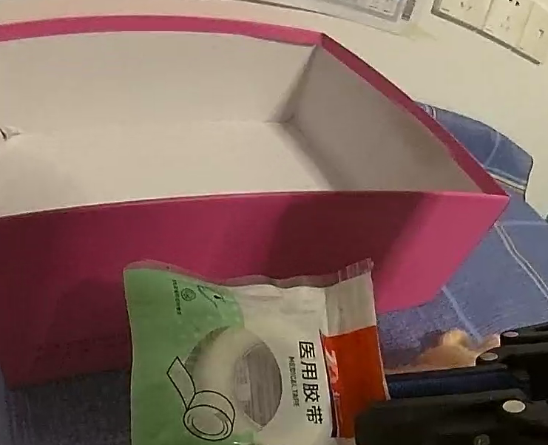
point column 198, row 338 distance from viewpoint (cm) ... 12
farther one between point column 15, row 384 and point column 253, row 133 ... point column 253, row 133
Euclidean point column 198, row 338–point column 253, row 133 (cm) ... 32
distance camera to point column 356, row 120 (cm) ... 38
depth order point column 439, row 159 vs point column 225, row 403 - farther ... point column 439, row 159
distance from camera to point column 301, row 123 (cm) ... 45
